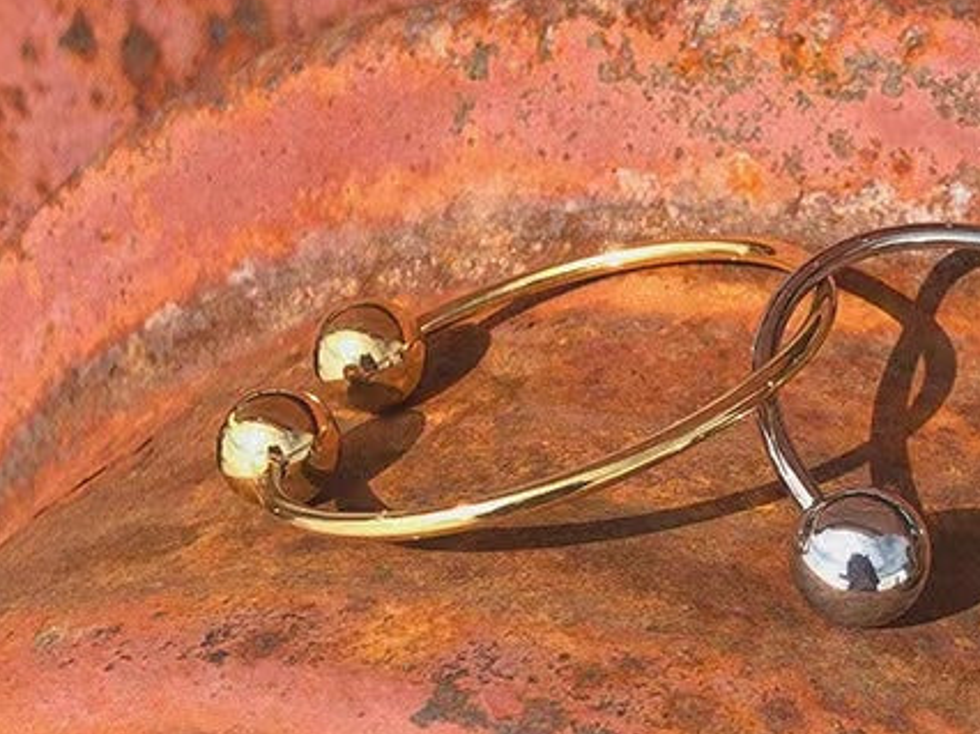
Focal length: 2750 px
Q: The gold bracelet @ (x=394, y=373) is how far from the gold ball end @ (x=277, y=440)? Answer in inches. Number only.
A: 0.8
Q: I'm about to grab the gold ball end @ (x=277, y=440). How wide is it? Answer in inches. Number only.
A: 0.5
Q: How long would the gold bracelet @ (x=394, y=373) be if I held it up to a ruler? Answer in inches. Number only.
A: 2.5
